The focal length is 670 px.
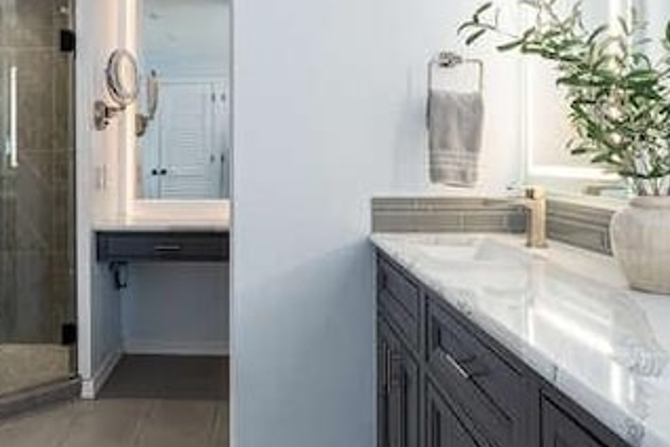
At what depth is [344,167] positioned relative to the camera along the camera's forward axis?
233 cm

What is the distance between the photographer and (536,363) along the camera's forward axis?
102 cm

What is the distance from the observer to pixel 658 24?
1681mm

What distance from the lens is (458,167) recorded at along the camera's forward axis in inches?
89.1

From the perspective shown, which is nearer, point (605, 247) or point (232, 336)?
point (605, 247)

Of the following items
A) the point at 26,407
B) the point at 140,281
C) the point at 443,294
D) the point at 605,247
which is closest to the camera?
the point at 443,294

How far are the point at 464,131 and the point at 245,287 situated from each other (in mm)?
898

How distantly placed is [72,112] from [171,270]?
1.12m

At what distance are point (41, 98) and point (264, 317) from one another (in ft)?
7.01

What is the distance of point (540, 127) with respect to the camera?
7.44 ft

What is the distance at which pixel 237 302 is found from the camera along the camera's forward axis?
92.1 inches

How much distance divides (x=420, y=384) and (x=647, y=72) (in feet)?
2.90

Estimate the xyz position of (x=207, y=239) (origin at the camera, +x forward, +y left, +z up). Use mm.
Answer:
(3229, 624, -74)

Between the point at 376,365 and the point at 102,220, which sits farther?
the point at 102,220

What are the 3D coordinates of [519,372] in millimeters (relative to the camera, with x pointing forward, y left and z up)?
(1131, -278, -227)

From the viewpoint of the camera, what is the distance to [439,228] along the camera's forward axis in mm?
2384

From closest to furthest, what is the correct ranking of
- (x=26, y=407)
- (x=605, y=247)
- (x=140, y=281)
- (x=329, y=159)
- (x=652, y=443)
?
(x=652, y=443)
(x=605, y=247)
(x=329, y=159)
(x=26, y=407)
(x=140, y=281)

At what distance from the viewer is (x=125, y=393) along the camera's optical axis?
3.23 meters

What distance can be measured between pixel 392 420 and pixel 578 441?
3.99 ft

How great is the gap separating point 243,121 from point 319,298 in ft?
2.17

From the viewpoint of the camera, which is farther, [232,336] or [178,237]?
[178,237]

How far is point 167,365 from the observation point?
144 inches

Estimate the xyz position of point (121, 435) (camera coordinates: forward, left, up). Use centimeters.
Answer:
(275, 88, -86)
